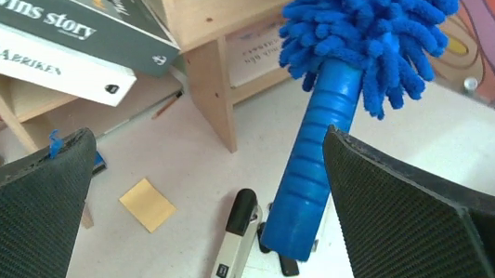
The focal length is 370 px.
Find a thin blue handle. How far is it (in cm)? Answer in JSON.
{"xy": [300, 201], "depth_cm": 16.9}
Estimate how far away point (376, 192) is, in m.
0.10
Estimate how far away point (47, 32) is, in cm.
29.4
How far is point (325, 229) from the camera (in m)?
0.50
